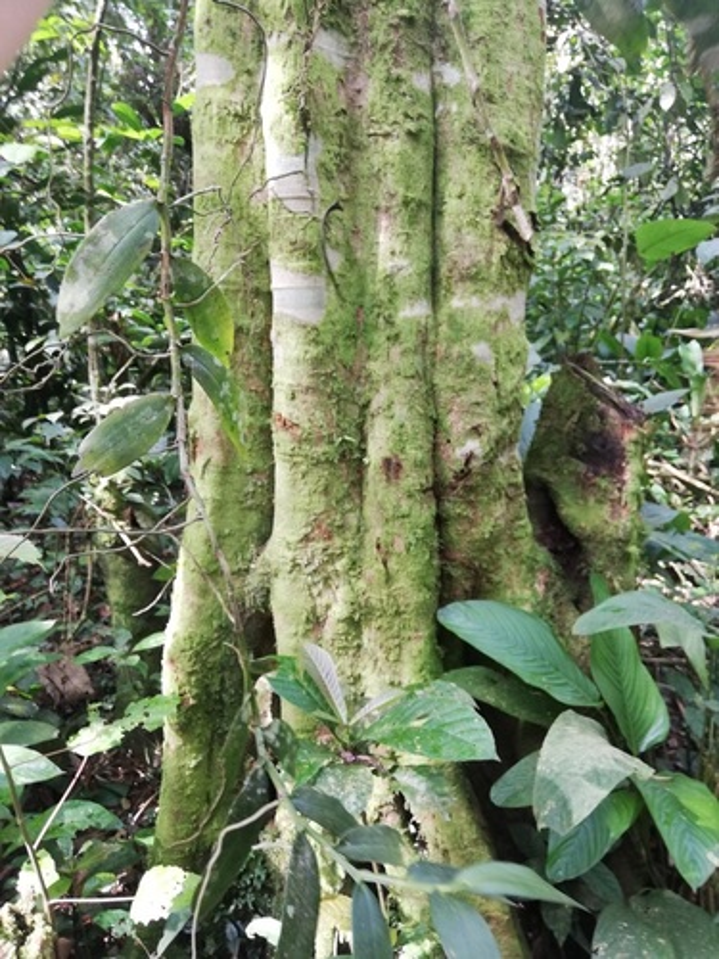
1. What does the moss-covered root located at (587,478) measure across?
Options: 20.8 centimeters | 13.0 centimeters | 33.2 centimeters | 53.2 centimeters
13.0 centimeters
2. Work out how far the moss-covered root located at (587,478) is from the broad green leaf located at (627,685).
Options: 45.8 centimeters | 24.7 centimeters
24.7 centimeters
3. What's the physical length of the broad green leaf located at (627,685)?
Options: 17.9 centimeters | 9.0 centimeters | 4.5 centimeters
17.9 centimeters
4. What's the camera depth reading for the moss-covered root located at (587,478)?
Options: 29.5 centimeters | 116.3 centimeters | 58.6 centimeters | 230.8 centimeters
116.3 centimeters
